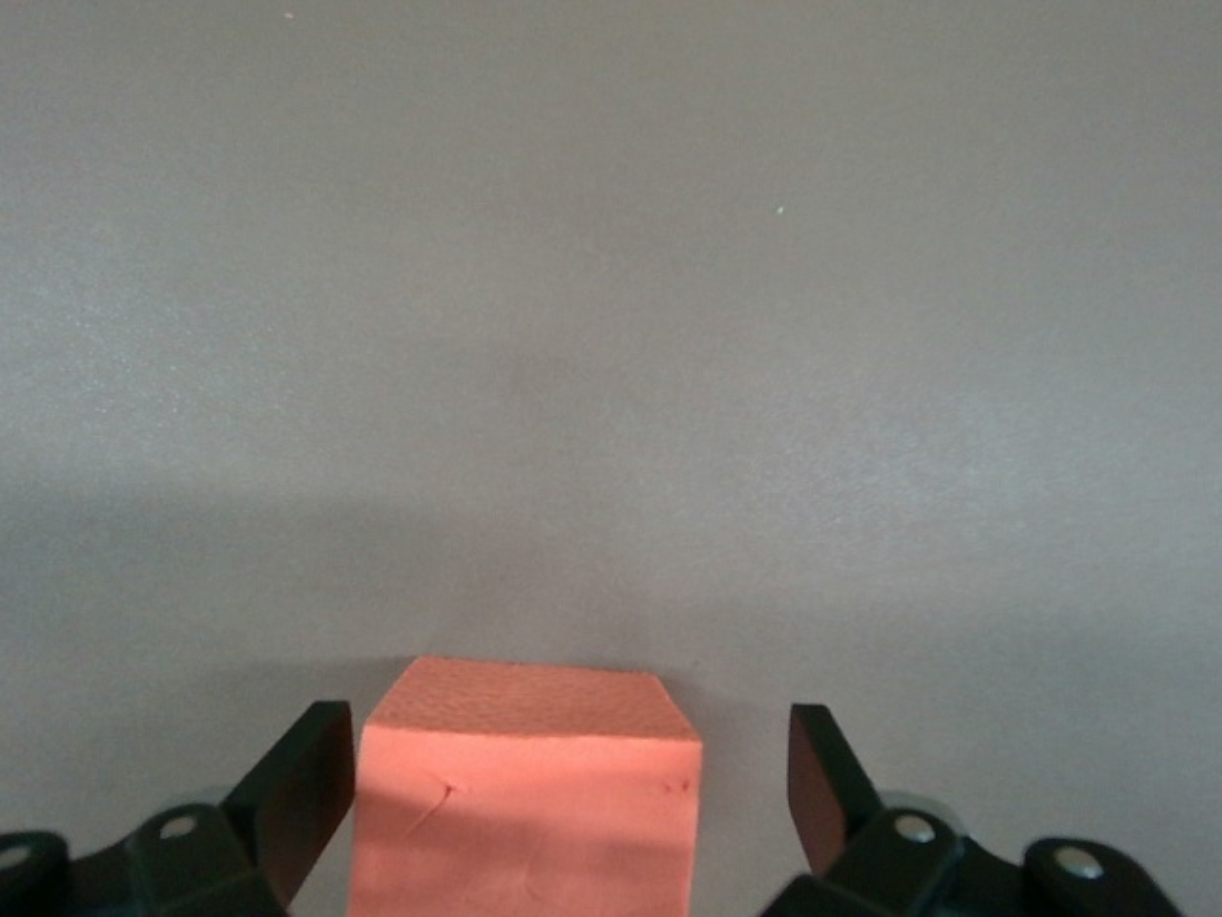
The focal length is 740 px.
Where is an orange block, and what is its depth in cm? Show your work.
Pixel: (527, 791)
Edge pixels: (358, 784), (698, 804)
Size in pixels = sqrt((698 - 358)^2 + (804 - 784)^2) = 341 px
Physical size ≈ 5.9 cm
Distance from the camera = focal length * physical size / size in pixels = 740 * 5.9 / 341 = 12.8 cm
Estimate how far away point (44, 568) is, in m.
0.173
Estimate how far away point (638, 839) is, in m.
0.129
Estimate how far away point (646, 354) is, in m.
0.191
